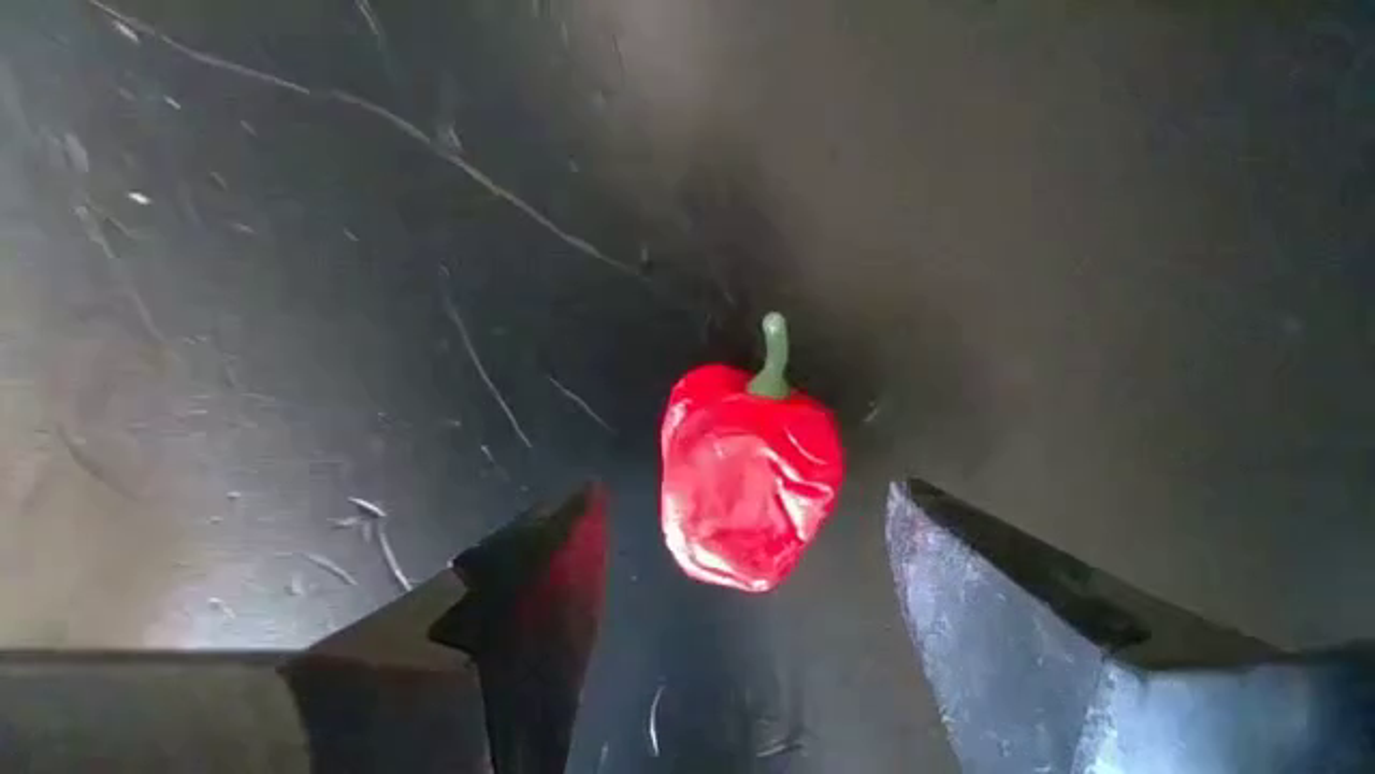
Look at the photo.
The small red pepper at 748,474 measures 1 in across.
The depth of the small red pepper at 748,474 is 4 in.
